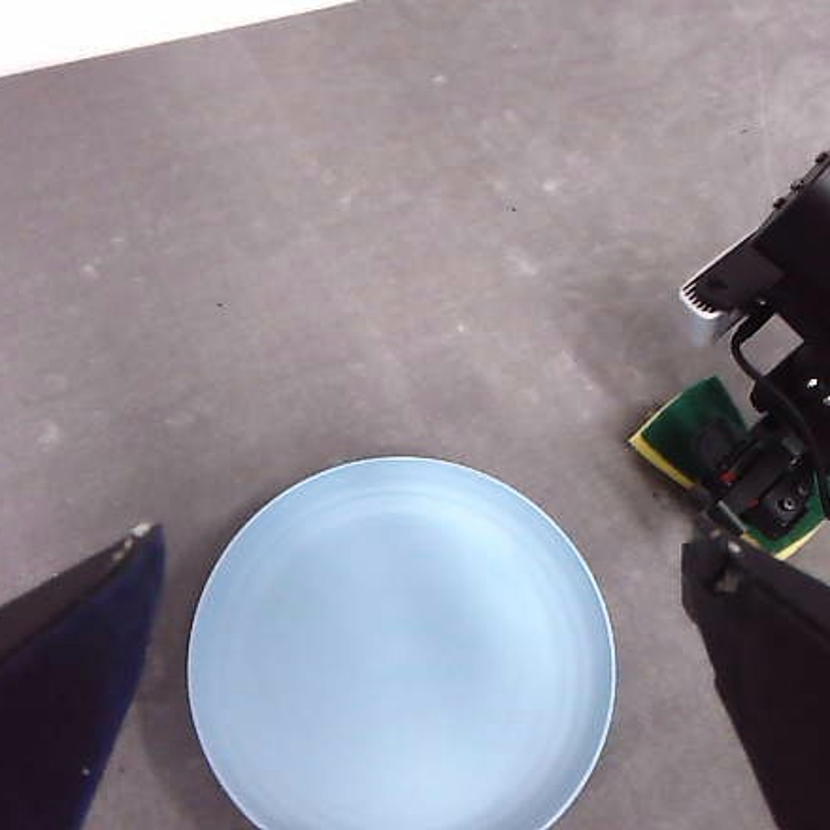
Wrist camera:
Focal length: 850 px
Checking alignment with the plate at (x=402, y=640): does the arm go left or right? left
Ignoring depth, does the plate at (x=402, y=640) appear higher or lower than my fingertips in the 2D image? lower
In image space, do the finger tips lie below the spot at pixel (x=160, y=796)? no
